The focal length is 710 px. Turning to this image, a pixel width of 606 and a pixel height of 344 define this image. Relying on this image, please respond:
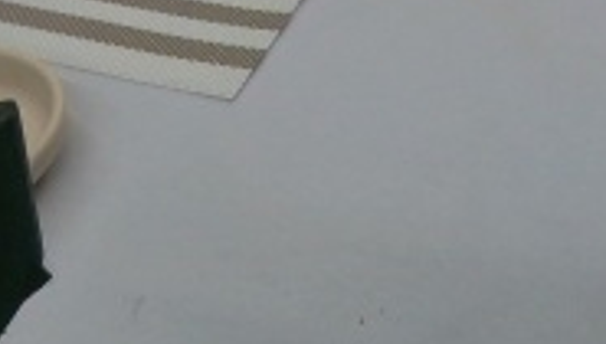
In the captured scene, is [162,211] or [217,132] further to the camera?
[217,132]

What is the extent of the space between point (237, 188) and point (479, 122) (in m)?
0.072

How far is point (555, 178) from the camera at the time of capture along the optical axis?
187mm

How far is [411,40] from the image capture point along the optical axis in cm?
23.5

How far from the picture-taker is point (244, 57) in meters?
0.230

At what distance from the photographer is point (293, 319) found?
0.160m

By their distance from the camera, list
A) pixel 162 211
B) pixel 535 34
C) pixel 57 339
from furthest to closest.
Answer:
pixel 535 34
pixel 162 211
pixel 57 339

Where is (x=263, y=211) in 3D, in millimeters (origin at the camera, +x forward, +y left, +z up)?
(184, 10, -10)

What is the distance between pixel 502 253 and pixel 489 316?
18 millimetres

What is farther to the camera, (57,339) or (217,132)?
(217,132)

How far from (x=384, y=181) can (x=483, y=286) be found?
0.132 ft

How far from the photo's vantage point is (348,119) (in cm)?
20.7

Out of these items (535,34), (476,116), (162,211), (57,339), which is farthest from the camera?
(535,34)

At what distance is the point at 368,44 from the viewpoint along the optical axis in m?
0.235

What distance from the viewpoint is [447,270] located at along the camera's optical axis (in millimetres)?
167

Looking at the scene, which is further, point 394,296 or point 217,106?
point 217,106

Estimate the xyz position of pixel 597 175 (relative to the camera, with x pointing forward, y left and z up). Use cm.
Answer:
(18.6, -7.9, -0.1)

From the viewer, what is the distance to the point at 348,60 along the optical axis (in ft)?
0.748

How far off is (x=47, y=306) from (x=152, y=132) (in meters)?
0.060

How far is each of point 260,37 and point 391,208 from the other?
8.6 centimetres

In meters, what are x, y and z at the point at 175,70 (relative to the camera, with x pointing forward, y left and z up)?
(0.227, 0.040, 0.032)

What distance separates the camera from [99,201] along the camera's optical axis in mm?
190

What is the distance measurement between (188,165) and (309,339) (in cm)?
6.5
